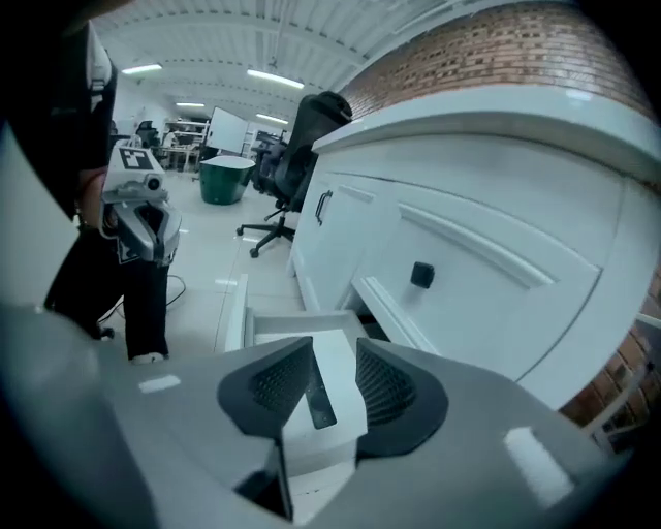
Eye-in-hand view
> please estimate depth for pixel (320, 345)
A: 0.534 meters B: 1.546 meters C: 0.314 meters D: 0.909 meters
C
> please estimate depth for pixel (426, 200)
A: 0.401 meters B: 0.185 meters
B
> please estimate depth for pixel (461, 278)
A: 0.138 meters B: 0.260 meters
A
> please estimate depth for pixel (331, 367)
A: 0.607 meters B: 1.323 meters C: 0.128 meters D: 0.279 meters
D
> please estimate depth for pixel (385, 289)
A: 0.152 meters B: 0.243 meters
B
